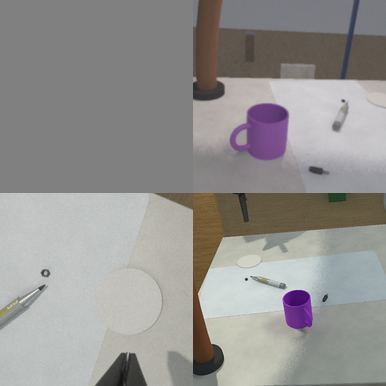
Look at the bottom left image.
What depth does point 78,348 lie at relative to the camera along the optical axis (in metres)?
0.321

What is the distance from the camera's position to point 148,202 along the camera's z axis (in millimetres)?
288

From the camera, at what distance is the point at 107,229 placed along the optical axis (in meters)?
0.300

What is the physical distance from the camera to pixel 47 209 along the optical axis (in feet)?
1.024

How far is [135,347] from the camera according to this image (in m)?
0.308

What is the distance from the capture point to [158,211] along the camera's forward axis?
286mm

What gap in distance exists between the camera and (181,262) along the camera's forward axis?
28.7cm

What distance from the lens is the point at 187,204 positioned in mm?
1004

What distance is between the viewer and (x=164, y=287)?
11.57 inches
